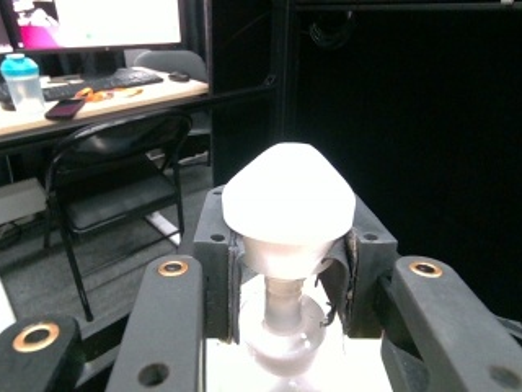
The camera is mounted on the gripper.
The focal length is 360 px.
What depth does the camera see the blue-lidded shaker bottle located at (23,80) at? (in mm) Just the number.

954

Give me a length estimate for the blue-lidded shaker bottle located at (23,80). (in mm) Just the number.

153

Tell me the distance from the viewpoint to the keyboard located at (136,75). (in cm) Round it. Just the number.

141

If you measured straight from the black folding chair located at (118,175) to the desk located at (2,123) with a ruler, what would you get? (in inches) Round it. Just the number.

16

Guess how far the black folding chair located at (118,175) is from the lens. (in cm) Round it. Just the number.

130

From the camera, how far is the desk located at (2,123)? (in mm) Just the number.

952

